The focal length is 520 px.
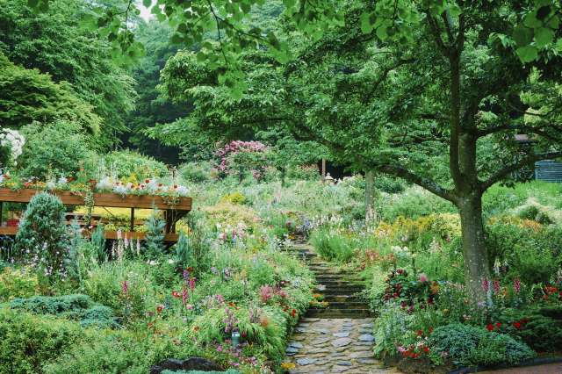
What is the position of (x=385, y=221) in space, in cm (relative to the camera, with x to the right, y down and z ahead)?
(285, 95, 1430)

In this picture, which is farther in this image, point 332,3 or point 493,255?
point 493,255

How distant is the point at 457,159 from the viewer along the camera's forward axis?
263 inches

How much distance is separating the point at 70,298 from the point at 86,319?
44 centimetres

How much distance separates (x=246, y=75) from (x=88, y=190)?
10.9 feet

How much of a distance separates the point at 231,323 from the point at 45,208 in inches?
137

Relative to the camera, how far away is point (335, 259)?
11.0 meters

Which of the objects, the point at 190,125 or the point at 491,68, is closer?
the point at 491,68

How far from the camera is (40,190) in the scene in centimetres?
862

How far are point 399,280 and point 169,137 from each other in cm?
455

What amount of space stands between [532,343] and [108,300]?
505cm

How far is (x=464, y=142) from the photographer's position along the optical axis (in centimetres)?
720

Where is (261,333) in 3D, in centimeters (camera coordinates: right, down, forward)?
(-23, 168, 600)

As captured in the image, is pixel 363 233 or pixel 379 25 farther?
pixel 363 233

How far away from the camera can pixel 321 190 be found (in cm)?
1816

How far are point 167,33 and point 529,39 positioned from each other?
32.3 meters

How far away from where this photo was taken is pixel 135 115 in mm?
32594

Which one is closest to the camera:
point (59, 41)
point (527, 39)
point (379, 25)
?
point (527, 39)

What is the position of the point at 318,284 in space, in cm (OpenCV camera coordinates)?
(69, 181, 966)

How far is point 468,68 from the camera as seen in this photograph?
7102 mm

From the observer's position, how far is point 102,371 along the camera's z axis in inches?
173

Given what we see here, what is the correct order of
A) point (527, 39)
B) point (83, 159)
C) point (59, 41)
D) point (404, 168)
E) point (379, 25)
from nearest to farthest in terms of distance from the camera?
1. point (527, 39)
2. point (379, 25)
3. point (404, 168)
4. point (83, 159)
5. point (59, 41)

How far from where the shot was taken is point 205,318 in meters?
5.87
